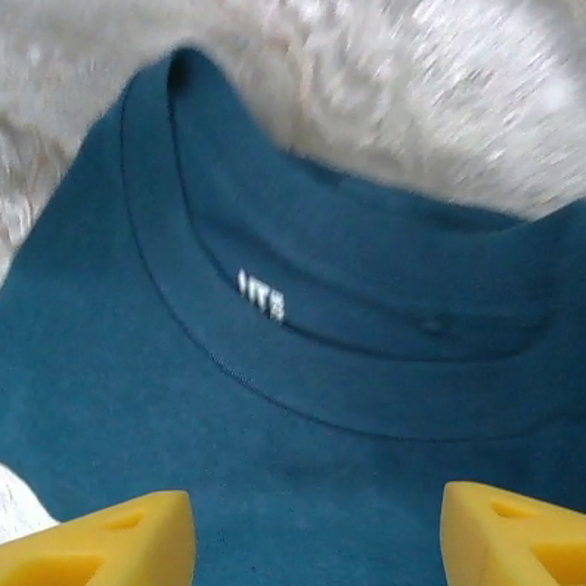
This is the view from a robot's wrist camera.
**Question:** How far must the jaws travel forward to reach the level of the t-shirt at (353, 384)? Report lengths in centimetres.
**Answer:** 7.7 cm

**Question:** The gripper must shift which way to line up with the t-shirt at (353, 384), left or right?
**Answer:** right

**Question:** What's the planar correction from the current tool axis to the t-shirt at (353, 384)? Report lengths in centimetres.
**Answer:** right 1.2 cm, down 2.7 cm

